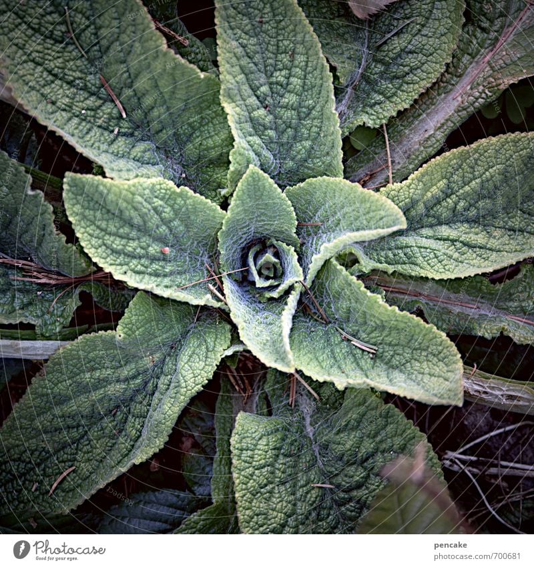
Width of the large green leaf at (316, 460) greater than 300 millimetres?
no
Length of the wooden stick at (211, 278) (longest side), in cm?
4.2 centimetres
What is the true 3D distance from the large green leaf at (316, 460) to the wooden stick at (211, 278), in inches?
4.7 inches
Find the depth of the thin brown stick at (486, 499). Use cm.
44.2 centimetres
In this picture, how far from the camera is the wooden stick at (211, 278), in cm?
40.5 centimetres
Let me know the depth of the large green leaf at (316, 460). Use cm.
41.7 centimetres
